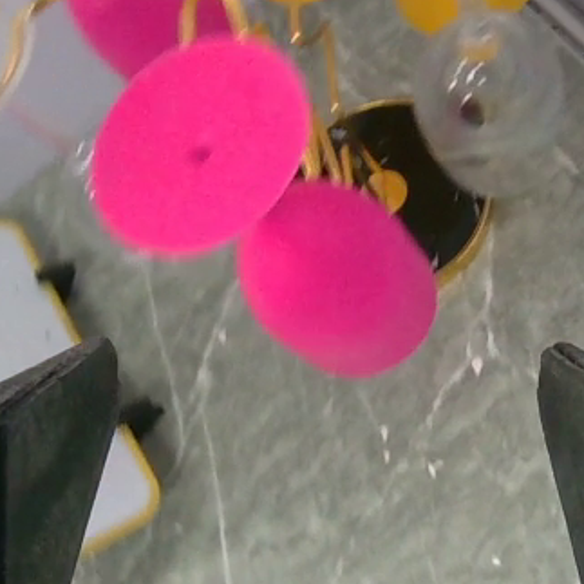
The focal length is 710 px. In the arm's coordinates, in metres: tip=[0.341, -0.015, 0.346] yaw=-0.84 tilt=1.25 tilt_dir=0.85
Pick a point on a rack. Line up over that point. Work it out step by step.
Rack: pixel (414, 196)
Going straight down, the gripper lands at: (519, 472)
Error right in the picture ≈ -0.059 m
Error up in the picture ≈ 0.191 m
Picture right, in the arm's axes = (cos(yaw), sin(yaw)) = (cos(-0.84), sin(-0.84)) = (0.667, -0.745)
Picture up, in the arm's axes = (-sin(yaw), cos(yaw)) = (0.745, 0.667)
Move = error right × picture right + error up × picture up = -0.059 × (0.667, -0.745) + 0.191 × (0.745, 0.667) = (0.103, 0.171) m
Target = tip + move = (0.341, -0.015) + (0.103, 0.171) = (0.444, 0.156) m
Length of the move = √(0.103² + 0.171²) = 0.200 m
Lined up before the move (within 0.02 m)? 0.200 ≥ 0.02, so no
